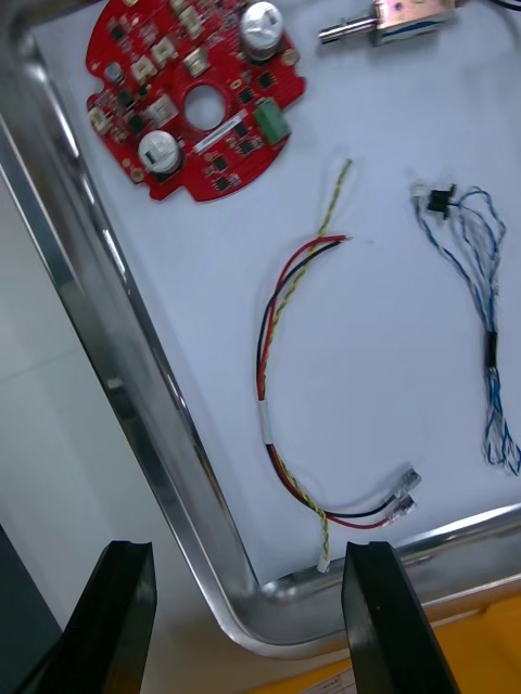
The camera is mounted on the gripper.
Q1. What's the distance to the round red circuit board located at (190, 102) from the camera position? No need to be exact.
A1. In camera coordinates, the round red circuit board located at (190, 102) has a depth of 19 centimetres.

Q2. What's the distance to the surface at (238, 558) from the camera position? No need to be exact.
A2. In camera coordinates, the surface at (238, 558) has a depth of 23 centimetres.

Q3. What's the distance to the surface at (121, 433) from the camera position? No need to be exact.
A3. In camera coordinates, the surface at (121, 433) has a depth of 23 centimetres.

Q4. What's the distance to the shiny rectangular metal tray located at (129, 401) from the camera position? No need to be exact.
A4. In camera coordinates, the shiny rectangular metal tray located at (129, 401) has a depth of 19 centimetres.

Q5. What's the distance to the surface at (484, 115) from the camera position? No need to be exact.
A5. In camera coordinates, the surface at (484, 115) has a depth of 19 centimetres.

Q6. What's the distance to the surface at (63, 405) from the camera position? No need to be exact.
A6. In camera coordinates, the surface at (63, 405) has a depth of 23 centimetres.

